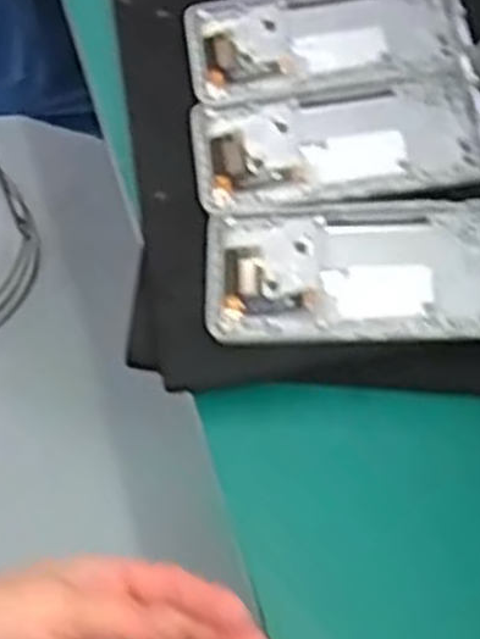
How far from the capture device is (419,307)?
49.8 cm

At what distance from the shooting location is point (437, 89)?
0.552m

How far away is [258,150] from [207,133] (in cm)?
3.5

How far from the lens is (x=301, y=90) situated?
0.564 metres

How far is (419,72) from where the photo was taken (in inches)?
21.96

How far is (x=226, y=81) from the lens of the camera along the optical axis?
1.895 feet

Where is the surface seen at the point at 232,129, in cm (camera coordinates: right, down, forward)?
(-0.4, -11.2, 56.0)

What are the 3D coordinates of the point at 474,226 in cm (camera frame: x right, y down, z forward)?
(12.8, -5.1, 51.3)

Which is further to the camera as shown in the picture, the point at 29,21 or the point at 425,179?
the point at 29,21

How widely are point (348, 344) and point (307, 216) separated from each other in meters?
0.079

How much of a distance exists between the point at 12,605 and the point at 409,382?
0.239 meters

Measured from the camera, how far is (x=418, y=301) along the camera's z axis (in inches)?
19.68

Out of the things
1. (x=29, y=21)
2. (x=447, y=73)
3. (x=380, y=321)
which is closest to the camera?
(x=380, y=321)

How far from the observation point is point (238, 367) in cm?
50.3

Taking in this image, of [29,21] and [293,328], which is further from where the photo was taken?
[29,21]

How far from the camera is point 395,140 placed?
0.538 m

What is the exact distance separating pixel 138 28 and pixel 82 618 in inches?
14.61

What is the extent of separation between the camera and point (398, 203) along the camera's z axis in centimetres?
52.6

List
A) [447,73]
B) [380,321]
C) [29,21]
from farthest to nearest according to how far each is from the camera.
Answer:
[29,21] → [447,73] → [380,321]

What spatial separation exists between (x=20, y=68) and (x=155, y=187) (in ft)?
1.251

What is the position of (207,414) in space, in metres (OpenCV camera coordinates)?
(-0.018, 0.052, 0.520)

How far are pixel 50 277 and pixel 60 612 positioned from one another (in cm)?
108.0

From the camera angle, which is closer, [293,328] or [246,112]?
[293,328]
